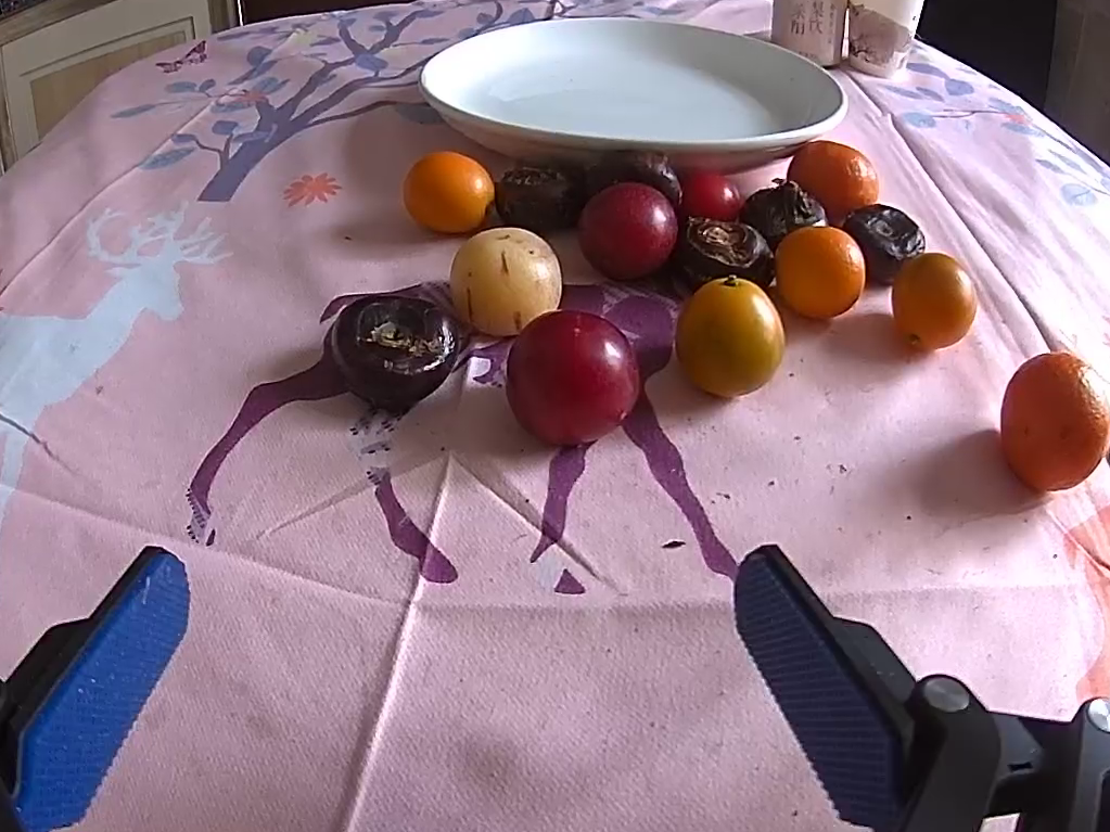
Q1. If you cropped inward from the left edge of this photo, which would be cut off first, the paper cup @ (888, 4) or the glossy red fruit @ (574, 382)?
A1. The glossy red fruit

Q2. When shrinking the frame from the right edge only, which survives the crop longest, the glossy red fruit @ (574, 382) or the paper cup?
A2. The glossy red fruit

Q3. If a gradient fades the image to black at its top edge, which of the paper cup or the glossy red fruit @ (574, 382) would be dimmed more?
A3. The paper cup

Q4. A robot must reject the incorrect claim about distance to the camera. Which does it reject: the glossy red fruit @ (574, 382) is nearer or the paper cup is nearer?
A4. The paper cup is nearer

